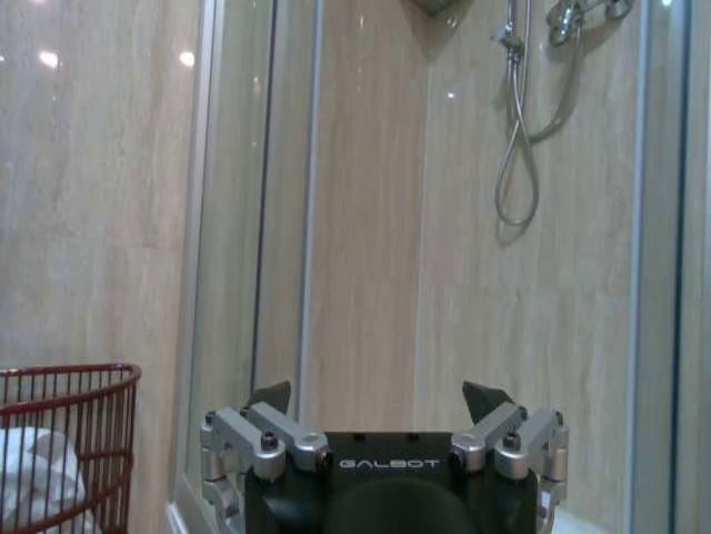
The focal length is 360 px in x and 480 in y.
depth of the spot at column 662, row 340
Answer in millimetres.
528

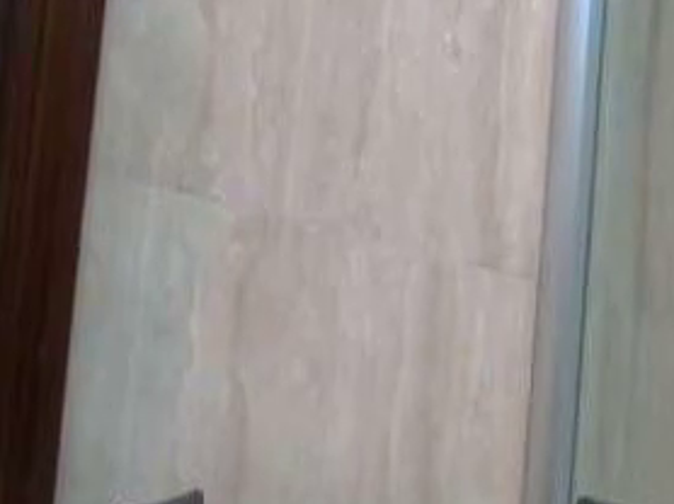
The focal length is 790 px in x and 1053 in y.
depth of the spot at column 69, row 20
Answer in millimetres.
585

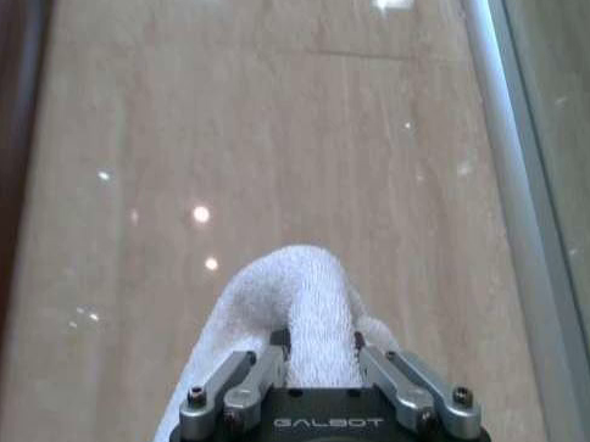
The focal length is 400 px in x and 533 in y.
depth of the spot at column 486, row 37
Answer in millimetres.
500

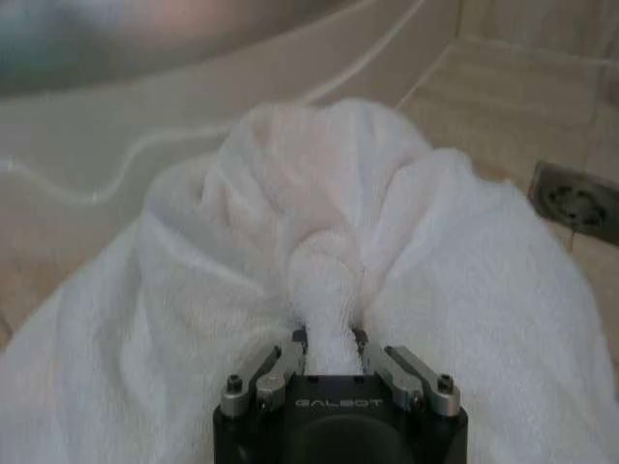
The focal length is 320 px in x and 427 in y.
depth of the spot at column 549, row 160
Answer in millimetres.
461

